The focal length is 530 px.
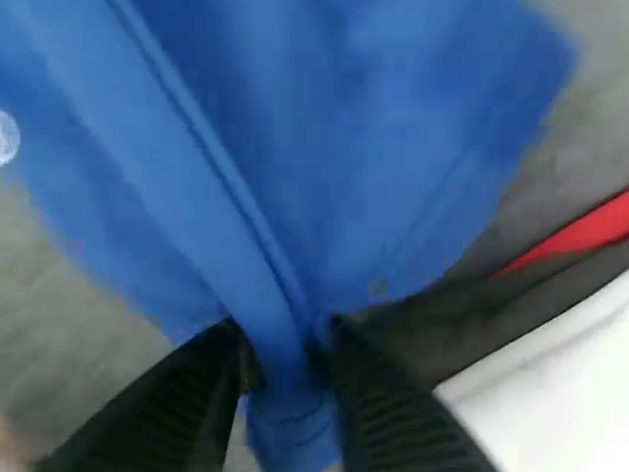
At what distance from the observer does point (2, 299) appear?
19.1 centimetres

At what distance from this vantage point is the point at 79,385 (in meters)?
0.205

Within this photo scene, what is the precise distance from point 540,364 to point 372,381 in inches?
4.40

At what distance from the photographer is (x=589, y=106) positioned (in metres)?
0.221

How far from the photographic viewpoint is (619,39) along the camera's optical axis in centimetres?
21.7

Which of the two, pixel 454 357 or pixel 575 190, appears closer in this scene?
pixel 454 357

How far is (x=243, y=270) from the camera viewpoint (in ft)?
0.402

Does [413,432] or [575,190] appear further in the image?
[575,190]

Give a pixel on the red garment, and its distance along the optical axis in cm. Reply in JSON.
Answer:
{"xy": [610, 221], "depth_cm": 22.3}

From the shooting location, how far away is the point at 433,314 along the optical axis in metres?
0.211

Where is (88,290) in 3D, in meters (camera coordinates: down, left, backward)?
(0.020, 0.084, -0.197)

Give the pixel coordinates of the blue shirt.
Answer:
(270, 133)

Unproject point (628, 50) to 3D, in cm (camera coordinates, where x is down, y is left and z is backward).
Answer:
(-7.5, -12.7, -21.9)

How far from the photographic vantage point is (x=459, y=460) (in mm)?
85

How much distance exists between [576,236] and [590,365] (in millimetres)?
57

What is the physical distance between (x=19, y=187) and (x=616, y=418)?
22.6cm

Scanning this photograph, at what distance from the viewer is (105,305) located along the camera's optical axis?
0.200 meters

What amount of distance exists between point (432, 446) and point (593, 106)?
0.609 ft

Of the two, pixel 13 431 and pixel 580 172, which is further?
pixel 580 172
